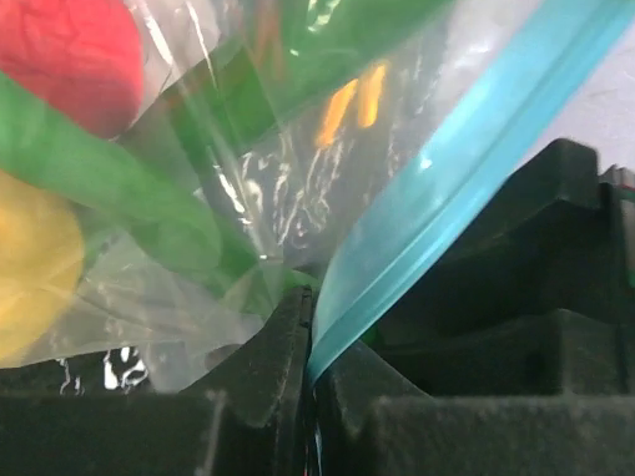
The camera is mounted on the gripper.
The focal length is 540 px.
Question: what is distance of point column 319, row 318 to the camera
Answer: 4.6 in

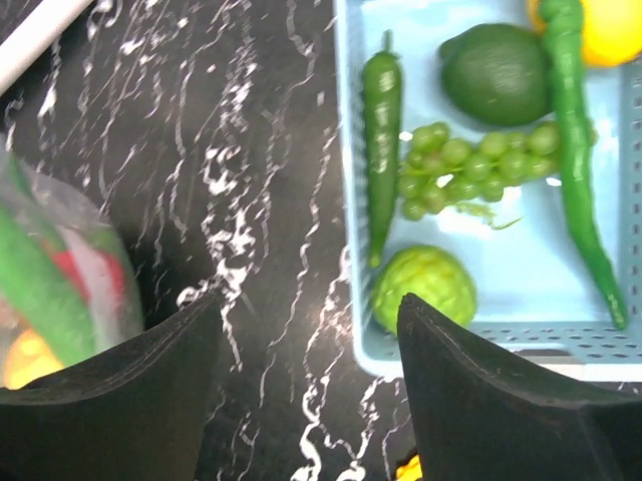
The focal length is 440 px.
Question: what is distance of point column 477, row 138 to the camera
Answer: 13.4 in

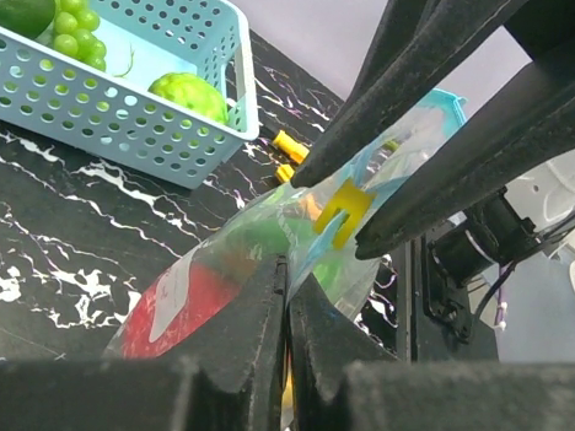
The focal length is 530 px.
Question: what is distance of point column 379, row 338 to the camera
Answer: 20.2 in

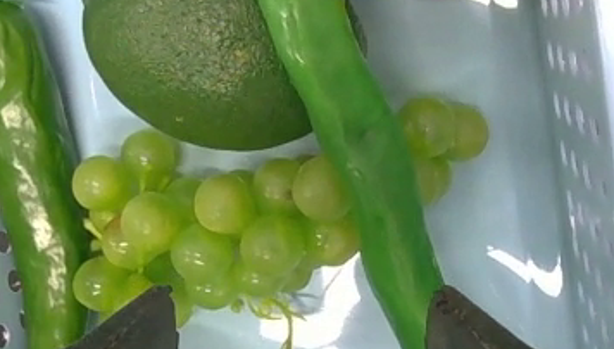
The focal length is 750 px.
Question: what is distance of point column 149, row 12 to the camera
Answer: 7.9 in

